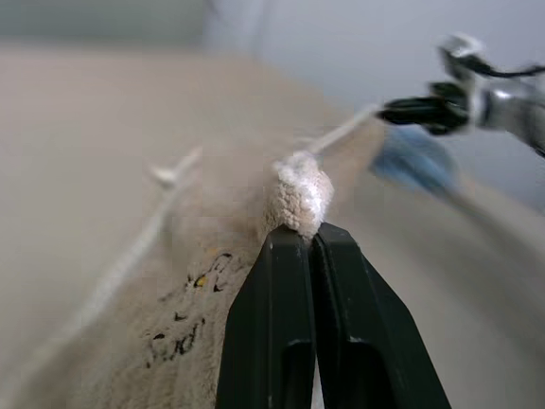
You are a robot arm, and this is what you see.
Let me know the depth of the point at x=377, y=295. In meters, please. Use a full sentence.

The camera sees the point at x=377, y=295 at a depth of 0.068 meters.

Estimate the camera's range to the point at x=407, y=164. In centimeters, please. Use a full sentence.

The point at x=407, y=164 is at a depth of 58.9 centimeters.

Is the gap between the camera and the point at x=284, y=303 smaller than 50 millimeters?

No.

